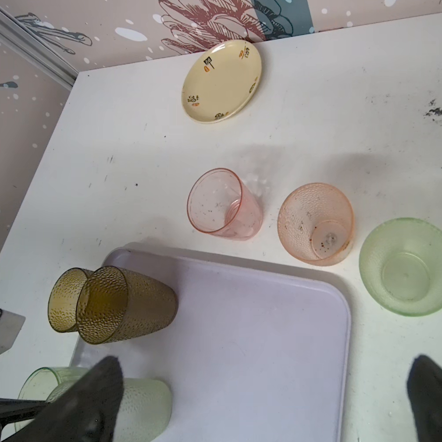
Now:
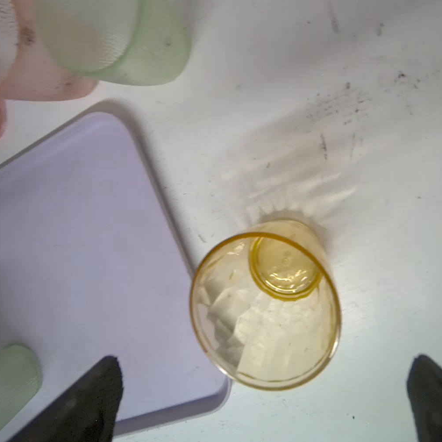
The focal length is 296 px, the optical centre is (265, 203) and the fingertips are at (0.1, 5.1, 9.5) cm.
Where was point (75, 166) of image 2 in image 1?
[285, 303]
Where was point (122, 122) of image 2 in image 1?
[347, 304]
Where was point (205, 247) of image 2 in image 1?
out of view
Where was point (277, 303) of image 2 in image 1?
out of view
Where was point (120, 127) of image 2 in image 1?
[344, 307]
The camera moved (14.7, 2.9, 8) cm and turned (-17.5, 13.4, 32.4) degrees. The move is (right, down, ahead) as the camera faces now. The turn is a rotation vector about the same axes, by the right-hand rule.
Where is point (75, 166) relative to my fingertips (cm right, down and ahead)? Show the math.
Same point in image 1: (285, 303)
Lens distortion: small
Corrected for the turn = (285, 303) rotated by (17.5, -13.4, -32.4) degrees = (243, 207)
Disparity in x = 243 - 75 = 168 px
Pixels from centre = 243 - 265 = -22 px
Depth = (focal length * move right - pixels from centre * move ahead) / disparity = (296 * 14.7 - (-22) * 8) / 168 = (4351.2 - (-176)) / 168 = 4527.2 / 168 = 26.9 cm
Right of the camera: about -17.3 cm
Down from the camera: about -3.1 cm
From the fingertips = (right, down, depth) - fingertips = (-17.3, -3.1, 26.9) - (0.1, 5.1, 9.5) = (-17.4, -8.2, 17.4) cm
Is that point where the fingertips would close? no
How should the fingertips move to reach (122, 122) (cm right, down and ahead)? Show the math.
Same point in image 1: (347, 304)
Lens distortion: small
Corrected for the turn = (347, 304) rotated by (17.5, -13.4, -32.4) degrees = (291, 176)
Disparity in x = 291 - 122 = 169 px
Pixels from centre = 291 - 265 = 26 px
Depth = (focal length * move right - pixels from centre * move ahead) / disparity = (296 * 14.7 - 26 * 8) / 169 = (4351.2 - 208) / 169 = 4143.2 / 169 = 24.5 cm
Right of the camera: about -11.9 cm
Down from the camera: about -6.3 cm
From the fingertips = (right, down, depth) - fingertips = (-11.9, -6.3, 24.5) - (0.1, 5.1, 9.5) = (-12.0, -11.4, 15.0) cm
Is that point where the fingertips would close? no
